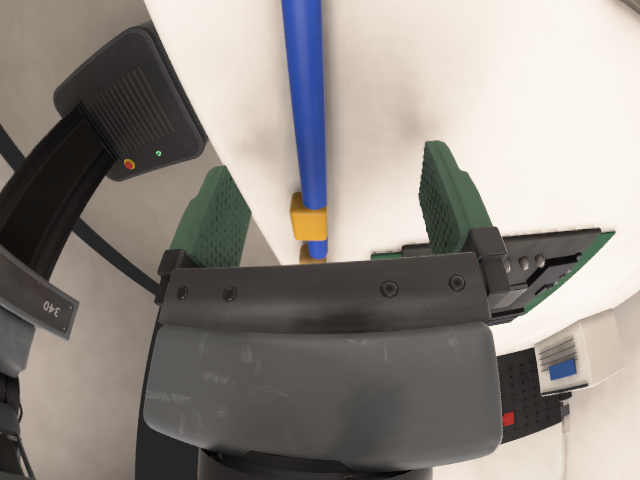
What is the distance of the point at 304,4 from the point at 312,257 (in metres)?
0.189

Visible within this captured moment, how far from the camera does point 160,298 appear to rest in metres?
0.082

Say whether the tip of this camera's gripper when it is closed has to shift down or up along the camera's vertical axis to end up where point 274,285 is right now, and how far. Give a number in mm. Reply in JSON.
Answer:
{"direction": "down", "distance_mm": 43}

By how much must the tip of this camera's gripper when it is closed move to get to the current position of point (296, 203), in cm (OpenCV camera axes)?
(-1.9, 0.5, 5.0)

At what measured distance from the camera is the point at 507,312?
0.394 m

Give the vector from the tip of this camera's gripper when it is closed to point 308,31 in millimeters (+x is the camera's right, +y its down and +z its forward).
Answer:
(-8, -55, -44)

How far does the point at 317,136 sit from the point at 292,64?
0.041m

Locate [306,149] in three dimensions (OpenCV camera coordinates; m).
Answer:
(-0.007, -0.049, 0.135)

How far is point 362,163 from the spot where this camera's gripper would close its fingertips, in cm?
4.7

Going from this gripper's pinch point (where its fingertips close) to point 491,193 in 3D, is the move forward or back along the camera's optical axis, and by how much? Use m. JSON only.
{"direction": "forward", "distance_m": 0.048}

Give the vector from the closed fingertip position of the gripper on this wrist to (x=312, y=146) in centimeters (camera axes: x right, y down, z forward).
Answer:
(-0.7, -1.9, 0.5)

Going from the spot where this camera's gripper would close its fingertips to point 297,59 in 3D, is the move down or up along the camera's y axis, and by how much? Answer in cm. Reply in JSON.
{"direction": "up", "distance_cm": 4.7}

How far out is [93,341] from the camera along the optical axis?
159.8 centimetres

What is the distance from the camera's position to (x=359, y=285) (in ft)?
0.212

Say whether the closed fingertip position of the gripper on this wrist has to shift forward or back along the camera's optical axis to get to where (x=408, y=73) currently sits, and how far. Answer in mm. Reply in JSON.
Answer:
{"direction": "back", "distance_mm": 17}

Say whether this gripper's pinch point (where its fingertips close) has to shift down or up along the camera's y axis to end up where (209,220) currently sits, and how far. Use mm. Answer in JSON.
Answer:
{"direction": "down", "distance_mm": 22}

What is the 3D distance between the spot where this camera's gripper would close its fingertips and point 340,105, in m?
0.044

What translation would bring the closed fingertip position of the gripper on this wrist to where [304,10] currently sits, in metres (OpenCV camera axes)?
(-0.009, -0.060, -0.052)

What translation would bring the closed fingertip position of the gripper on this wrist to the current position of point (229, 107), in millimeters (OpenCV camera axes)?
(-55, -45, 3)
